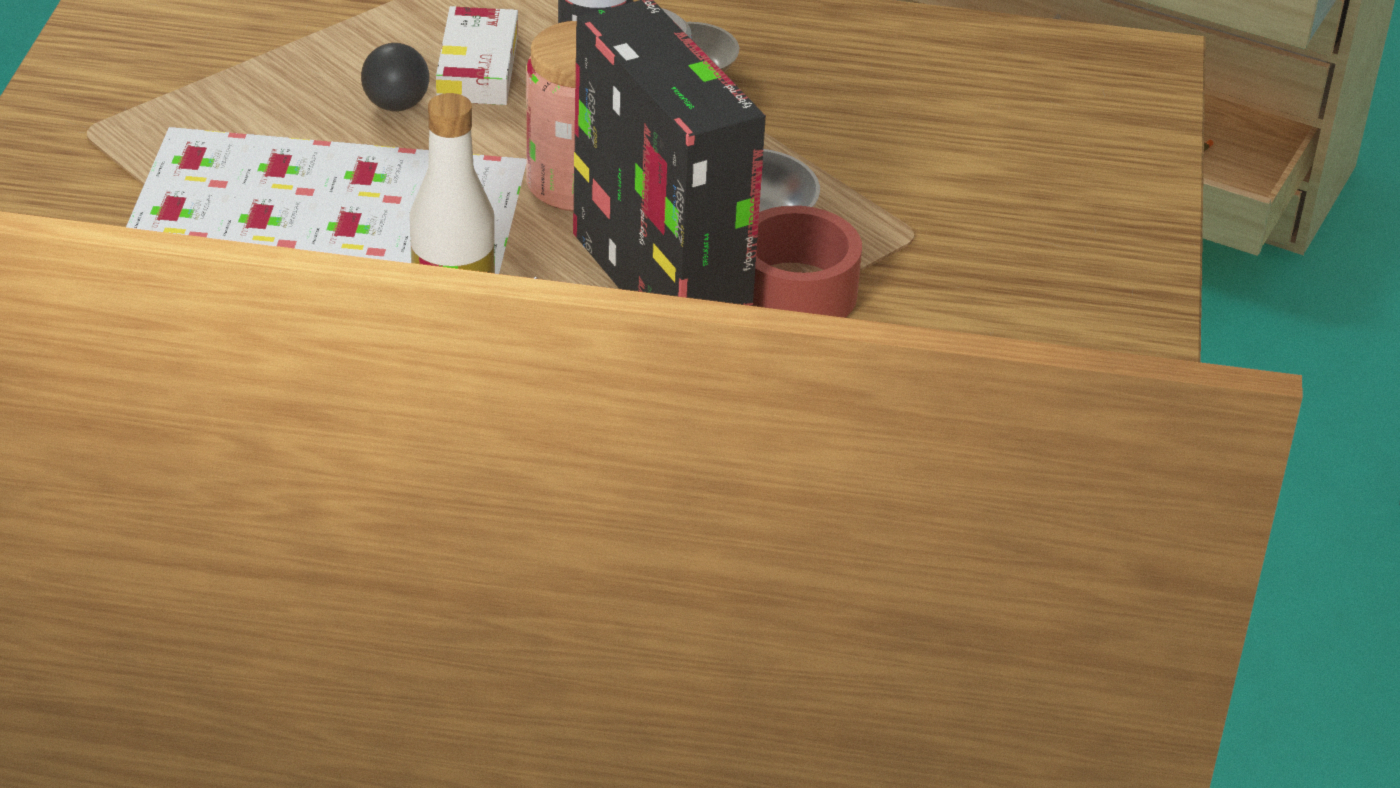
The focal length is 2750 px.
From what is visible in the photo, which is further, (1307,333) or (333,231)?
(1307,333)

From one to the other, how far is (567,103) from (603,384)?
0.551 metres

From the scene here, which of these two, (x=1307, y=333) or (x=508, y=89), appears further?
(x=1307, y=333)

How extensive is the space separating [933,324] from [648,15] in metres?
0.321

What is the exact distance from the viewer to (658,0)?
2451 mm

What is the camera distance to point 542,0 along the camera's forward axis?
95.97 inches

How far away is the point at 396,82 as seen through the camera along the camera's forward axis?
88.81 inches

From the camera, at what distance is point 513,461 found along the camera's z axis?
5.478ft

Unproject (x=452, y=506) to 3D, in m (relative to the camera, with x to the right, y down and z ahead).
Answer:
(-0.153, 0.070, 1.701)

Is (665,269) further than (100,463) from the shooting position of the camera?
Yes

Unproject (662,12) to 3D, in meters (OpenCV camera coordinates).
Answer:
(-0.028, -0.284, 2.052)

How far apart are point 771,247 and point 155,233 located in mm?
642

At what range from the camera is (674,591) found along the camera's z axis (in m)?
1.719

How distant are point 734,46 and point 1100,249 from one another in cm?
37.6

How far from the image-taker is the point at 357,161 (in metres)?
2.236

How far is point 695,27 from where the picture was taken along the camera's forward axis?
2.373 metres

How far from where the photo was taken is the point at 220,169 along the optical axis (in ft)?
7.283
